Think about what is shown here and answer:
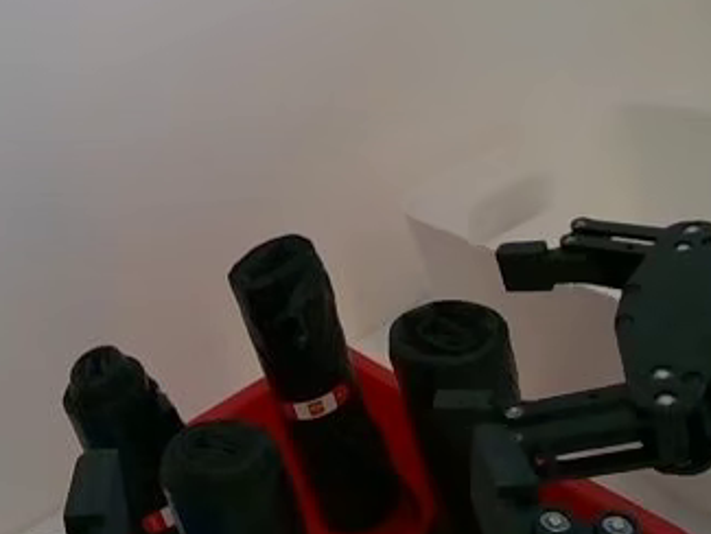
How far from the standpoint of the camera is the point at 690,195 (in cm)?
58.6

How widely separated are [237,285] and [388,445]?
5.10 inches

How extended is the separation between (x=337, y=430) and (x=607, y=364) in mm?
133

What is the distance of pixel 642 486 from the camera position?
1.506 feet

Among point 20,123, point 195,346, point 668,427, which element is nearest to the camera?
point 668,427

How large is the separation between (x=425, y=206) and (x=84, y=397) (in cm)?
28.1

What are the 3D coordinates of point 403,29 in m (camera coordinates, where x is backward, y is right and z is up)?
(-0.597, 0.033, 0.166)

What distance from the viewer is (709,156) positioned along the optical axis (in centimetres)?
56.1

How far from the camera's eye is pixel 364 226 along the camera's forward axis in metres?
0.619

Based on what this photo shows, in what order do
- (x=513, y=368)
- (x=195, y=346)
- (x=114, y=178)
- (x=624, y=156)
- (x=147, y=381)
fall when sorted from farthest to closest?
(x=624, y=156) → (x=195, y=346) → (x=114, y=178) → (x=147, y=381) → (x=513, y=368)

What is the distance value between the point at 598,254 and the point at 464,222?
0.870 ft

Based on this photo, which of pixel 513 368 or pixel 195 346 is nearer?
pixel 513 368

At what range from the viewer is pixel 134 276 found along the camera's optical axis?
526mm

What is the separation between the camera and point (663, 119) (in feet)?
1.888

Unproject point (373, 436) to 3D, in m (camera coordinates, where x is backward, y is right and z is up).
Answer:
(-0.446, 0.008, -0.084)

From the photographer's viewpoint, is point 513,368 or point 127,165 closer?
point 513,368

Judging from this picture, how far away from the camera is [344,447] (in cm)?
43.1

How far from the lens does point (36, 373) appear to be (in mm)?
504

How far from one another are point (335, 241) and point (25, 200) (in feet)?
0.722

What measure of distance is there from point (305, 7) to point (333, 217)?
14.5cm

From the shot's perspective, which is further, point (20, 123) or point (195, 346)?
point (195, 346)

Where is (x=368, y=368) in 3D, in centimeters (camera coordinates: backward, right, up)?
(-47.7, 0.6, -5.4)

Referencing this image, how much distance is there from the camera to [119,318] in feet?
1.724
